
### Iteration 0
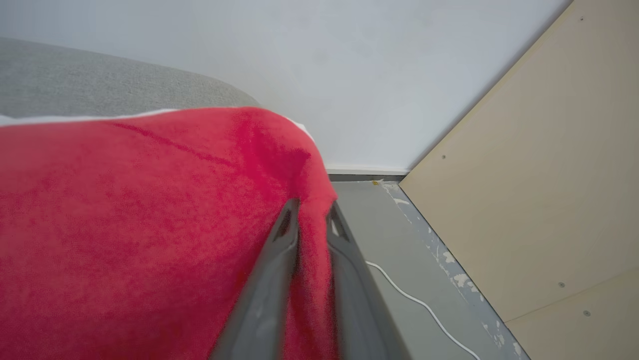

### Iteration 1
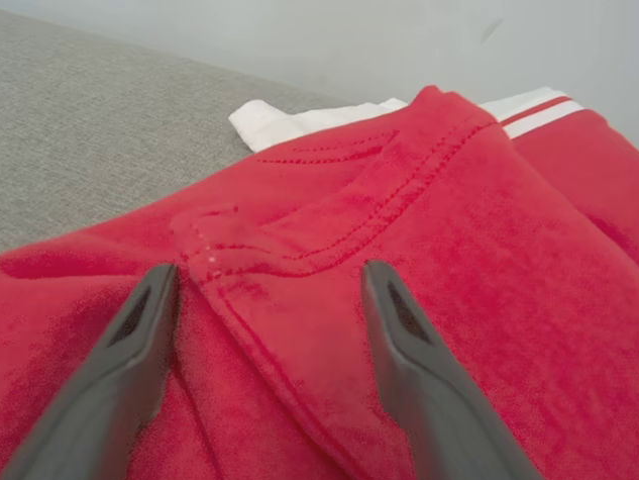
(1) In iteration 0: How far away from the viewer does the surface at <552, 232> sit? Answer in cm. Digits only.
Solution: 59.1
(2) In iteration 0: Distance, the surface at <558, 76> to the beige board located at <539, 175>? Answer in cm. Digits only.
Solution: 24.7
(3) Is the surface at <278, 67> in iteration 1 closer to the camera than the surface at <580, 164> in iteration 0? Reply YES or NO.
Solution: YES
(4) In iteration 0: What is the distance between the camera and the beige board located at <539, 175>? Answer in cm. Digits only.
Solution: 61.3
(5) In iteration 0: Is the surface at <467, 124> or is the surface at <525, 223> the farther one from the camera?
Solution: surface at <467, 124>
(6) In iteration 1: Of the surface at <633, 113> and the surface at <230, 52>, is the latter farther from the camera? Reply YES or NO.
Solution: YES
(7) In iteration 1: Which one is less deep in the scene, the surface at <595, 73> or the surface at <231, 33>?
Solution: surface at <595, 73>
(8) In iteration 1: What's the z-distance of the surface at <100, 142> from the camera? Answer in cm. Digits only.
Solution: 19.7
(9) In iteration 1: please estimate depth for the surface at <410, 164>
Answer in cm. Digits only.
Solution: 15.4
